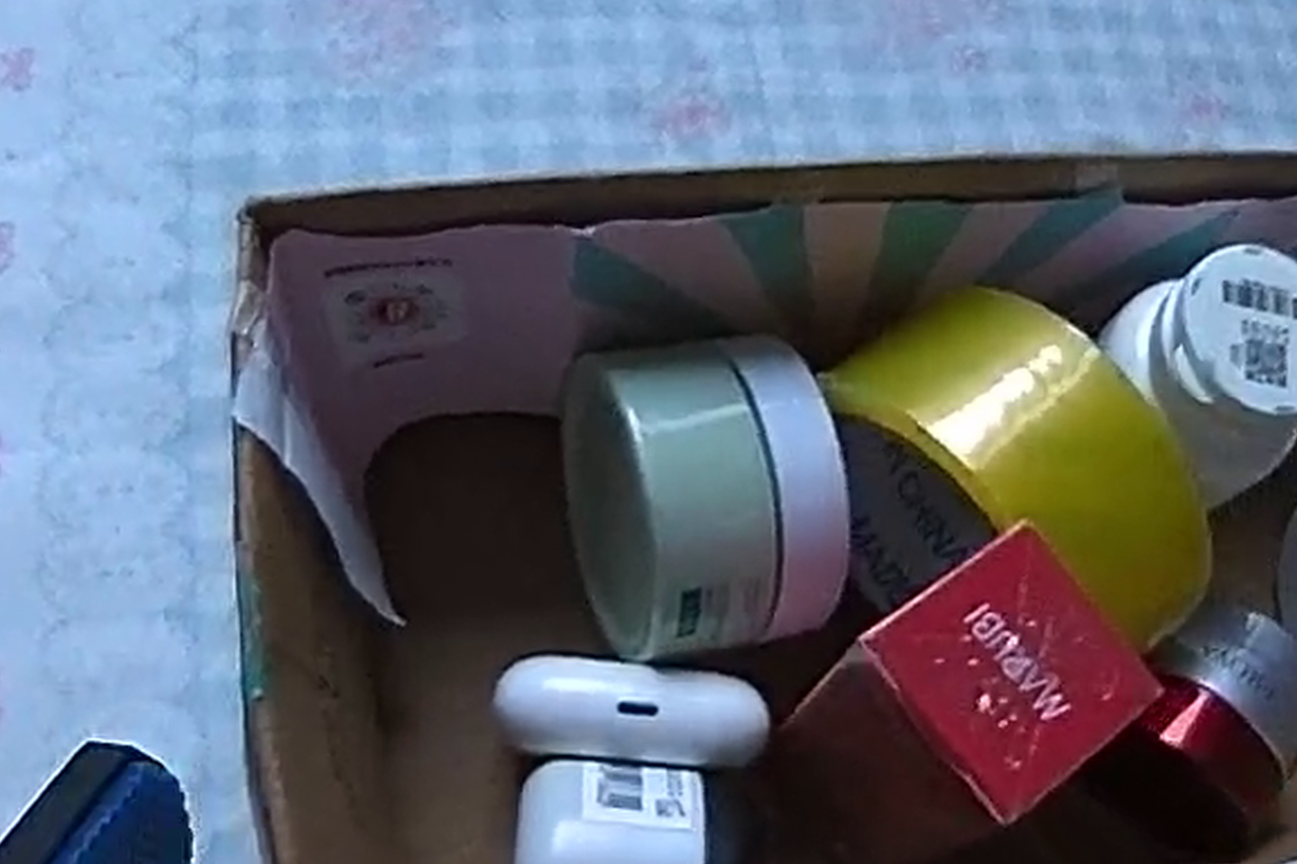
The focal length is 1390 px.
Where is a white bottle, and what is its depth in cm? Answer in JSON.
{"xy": [1242, 348], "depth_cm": 26.1}
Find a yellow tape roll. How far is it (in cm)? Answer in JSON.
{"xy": [979, 420], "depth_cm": 25.9}
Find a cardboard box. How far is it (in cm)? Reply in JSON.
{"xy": [407, 328], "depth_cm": 27.4}
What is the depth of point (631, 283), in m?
0.276
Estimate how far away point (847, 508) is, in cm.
29.1
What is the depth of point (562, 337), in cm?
29.0
